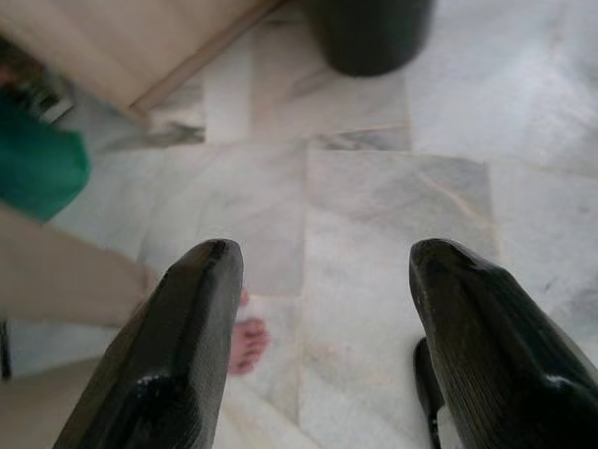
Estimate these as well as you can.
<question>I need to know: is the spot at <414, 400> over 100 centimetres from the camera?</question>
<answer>No.</answer>
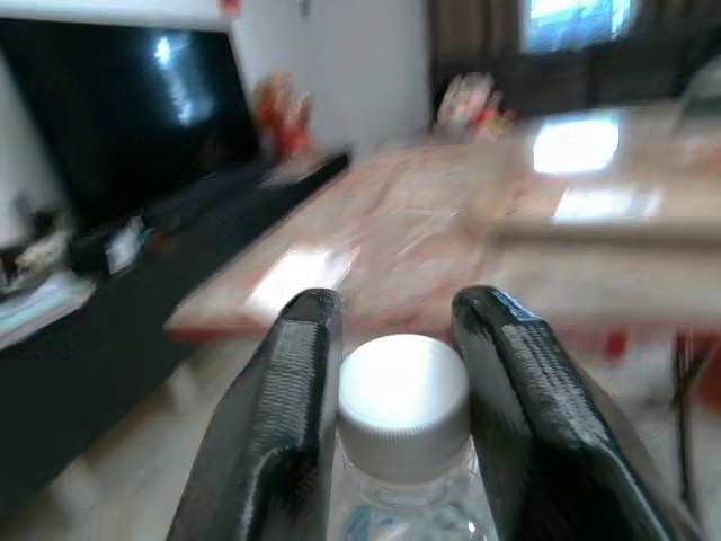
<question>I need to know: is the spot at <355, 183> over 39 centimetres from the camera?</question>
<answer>Yes.</answer>
